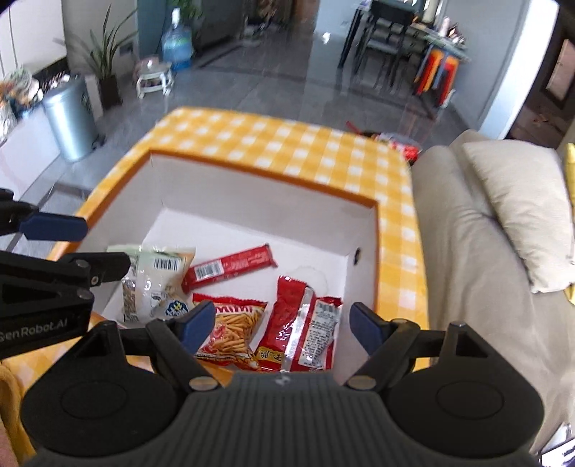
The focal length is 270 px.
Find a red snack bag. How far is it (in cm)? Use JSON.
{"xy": [296, 341], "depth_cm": 26.2}
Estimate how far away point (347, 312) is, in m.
0.290
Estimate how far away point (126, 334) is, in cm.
7.9
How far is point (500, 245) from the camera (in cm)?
43.5
